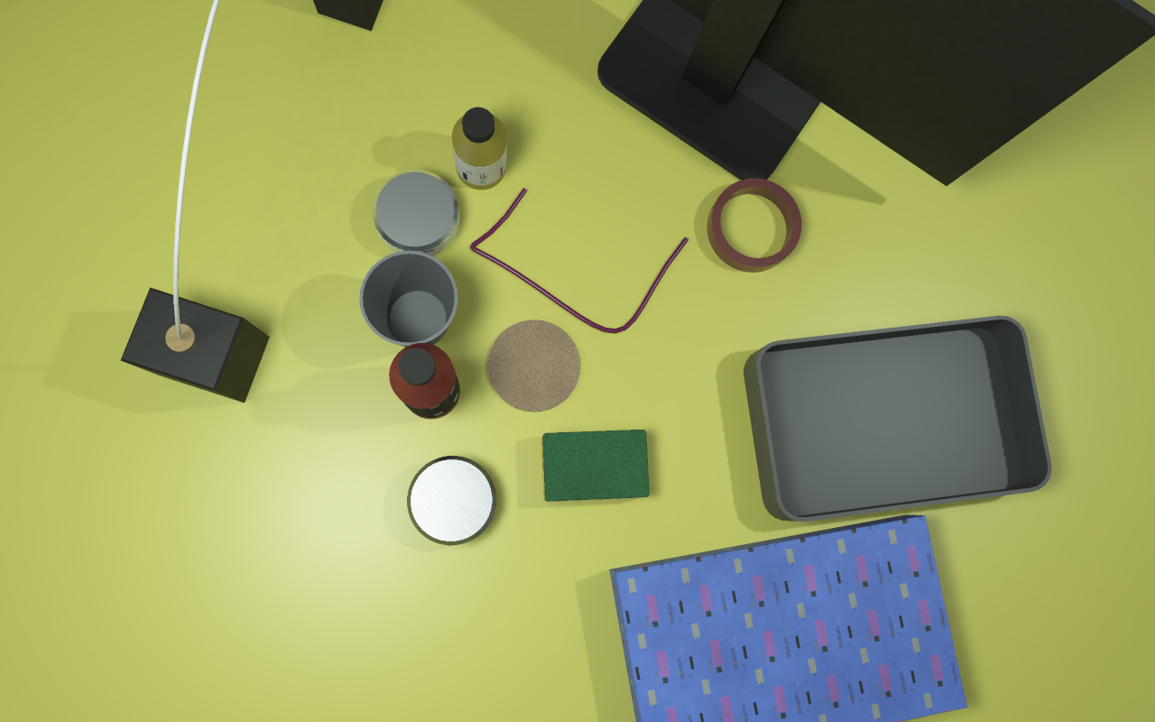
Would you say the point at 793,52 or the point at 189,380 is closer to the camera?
the point at 189,380

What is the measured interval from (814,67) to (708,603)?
516mm

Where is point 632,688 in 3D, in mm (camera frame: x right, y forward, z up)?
(52, 923, -311)

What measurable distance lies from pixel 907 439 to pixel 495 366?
0.429 metres

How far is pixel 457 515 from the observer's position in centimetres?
92.1

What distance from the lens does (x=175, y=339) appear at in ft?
2.802

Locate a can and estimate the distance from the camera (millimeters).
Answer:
[451,500], 922 millimeters

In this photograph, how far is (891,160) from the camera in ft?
3.432

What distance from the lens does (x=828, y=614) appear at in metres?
0.917

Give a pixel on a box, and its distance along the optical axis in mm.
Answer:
(792, 630), 912 mm

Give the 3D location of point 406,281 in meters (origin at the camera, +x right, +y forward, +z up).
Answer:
(-0.168, 0.951, 0.078)

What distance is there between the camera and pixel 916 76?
2.755ft

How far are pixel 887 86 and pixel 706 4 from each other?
19.1 centimetres

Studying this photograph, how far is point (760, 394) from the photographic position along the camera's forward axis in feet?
3.101

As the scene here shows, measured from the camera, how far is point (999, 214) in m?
1.046

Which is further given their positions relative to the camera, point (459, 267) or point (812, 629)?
point (459, 267)

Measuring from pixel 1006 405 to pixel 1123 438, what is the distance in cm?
13.1

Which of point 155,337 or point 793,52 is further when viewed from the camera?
point 793,52

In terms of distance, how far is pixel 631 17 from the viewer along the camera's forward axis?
3.406 ft
